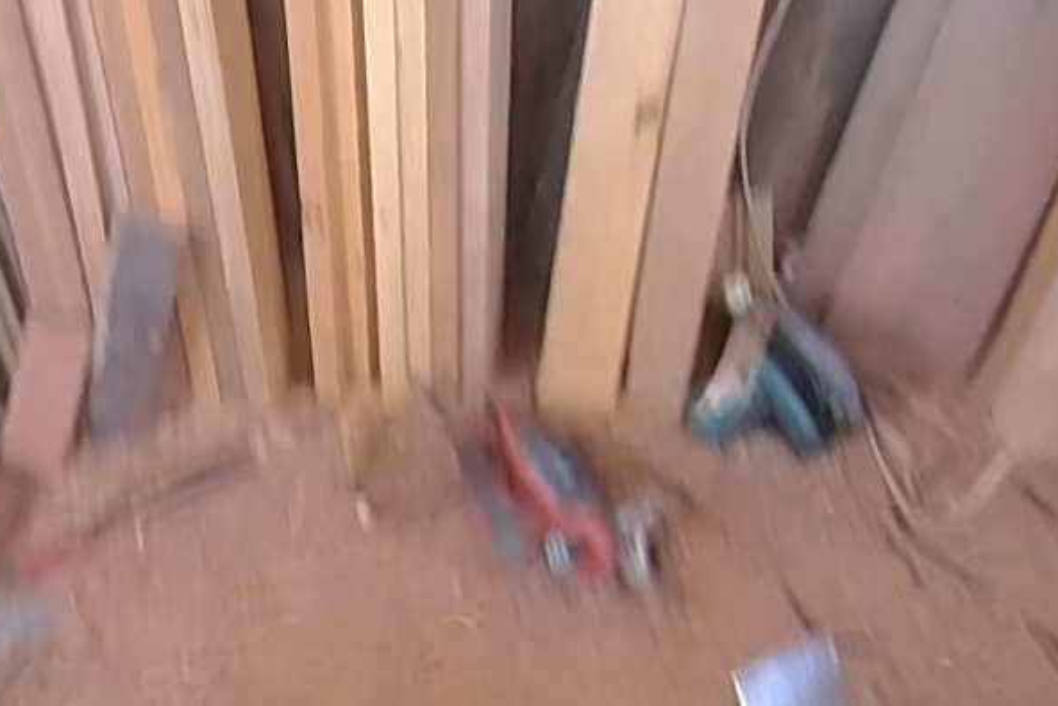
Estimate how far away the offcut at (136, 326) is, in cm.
132.3
